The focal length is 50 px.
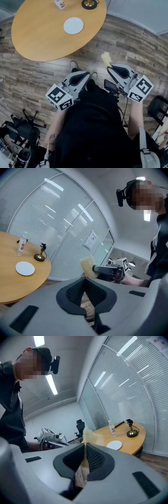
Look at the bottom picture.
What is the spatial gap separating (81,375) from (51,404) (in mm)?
2614

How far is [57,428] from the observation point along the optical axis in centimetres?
311.1

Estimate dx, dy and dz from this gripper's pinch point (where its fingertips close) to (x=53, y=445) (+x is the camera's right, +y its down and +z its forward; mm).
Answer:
(-115, 46, 55)

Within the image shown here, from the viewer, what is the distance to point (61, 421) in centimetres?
321.9

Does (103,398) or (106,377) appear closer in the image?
(106,377)

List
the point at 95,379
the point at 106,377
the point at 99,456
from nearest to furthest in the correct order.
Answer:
the point at 99,456 → the point at 106,377 → the point at 95,379

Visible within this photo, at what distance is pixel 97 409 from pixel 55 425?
2.875 meters

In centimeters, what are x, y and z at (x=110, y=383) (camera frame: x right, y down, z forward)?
(54.1, -75.4, 80.8)

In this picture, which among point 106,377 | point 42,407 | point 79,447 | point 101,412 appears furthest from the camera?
point 42,407

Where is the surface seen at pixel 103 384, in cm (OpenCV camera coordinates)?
(45.5, -85.3, 96.6)

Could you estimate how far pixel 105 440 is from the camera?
0.598 metres

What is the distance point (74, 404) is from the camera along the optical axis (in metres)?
3.500

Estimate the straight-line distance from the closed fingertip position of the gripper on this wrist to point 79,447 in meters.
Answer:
0.020

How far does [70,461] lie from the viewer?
6.2cm

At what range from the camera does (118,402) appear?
2.770ft

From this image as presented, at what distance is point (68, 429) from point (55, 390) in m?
2.371

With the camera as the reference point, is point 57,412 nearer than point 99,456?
No

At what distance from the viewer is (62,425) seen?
319.2 cm

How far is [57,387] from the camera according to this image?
7.877 feet

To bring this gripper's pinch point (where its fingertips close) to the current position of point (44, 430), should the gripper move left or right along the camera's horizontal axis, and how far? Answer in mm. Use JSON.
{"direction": "left", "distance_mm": 179}

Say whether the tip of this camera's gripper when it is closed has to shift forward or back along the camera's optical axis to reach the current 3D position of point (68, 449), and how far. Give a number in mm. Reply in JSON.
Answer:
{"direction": "back", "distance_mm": 33}

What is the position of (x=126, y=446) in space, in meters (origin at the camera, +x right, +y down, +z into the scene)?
(0.376, 0.235, 0.323)

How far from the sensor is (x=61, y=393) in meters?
2.786

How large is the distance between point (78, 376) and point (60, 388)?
4.685 ft

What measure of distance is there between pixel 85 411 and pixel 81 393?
99.1 centimetres

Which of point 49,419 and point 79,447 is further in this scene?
point 49,419

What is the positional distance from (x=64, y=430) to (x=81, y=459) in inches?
133.93
